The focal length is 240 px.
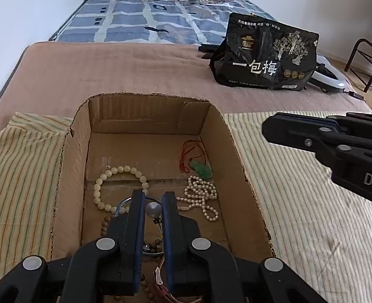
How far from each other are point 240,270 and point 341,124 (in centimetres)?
13.2

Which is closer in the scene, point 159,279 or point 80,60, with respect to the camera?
point 159,279

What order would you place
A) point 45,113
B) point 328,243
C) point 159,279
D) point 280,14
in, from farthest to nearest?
point 280,14
point 45,113
point 328,243
point 159,279

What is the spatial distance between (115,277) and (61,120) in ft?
0.990

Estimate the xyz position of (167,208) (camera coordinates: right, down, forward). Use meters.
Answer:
(-0.008, 0.026, 0.107)

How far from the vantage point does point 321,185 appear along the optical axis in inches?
12.69

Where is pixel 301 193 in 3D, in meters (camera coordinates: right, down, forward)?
(0.167, 0.060, 0.305)

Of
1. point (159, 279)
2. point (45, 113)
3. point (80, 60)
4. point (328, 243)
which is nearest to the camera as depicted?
point (159, 279)

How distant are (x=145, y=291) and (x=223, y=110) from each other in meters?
0.309

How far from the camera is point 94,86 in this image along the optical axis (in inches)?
15.20

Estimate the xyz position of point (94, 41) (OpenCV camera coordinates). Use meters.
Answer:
(-0.236, -0.289, 0.541)

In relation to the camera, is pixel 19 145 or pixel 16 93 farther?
pixel 16 93

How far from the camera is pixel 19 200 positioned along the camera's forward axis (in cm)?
21.5

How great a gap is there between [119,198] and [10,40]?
0.406 meters

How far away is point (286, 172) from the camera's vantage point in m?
0.327

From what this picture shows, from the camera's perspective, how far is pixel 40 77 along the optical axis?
0.374 metres

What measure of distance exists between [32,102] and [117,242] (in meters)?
0.355

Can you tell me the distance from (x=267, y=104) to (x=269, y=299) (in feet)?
1.421

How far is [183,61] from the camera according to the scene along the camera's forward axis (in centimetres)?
49.9

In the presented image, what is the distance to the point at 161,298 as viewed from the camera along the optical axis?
0.177 metres

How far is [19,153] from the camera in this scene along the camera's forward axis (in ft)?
0.839

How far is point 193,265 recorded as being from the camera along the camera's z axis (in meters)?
0.075

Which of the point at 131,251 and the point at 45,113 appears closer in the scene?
the point at 131,251
